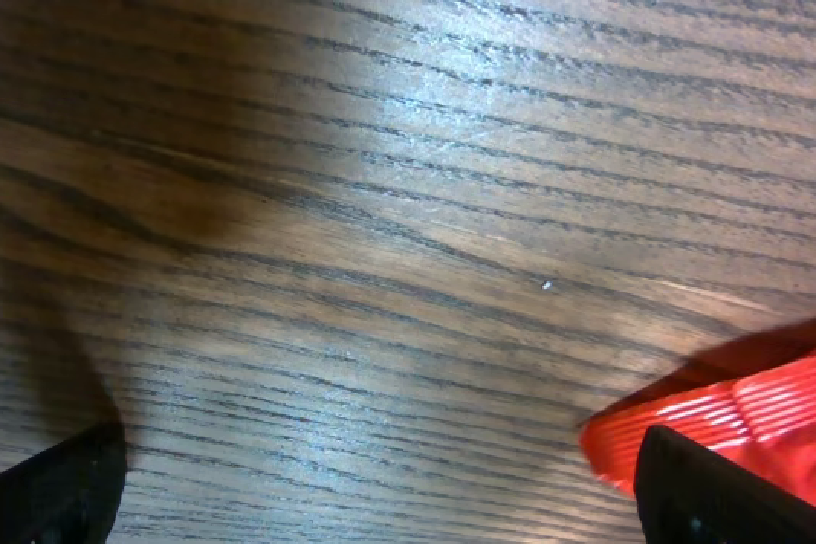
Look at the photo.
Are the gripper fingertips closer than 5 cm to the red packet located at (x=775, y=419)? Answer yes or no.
No.
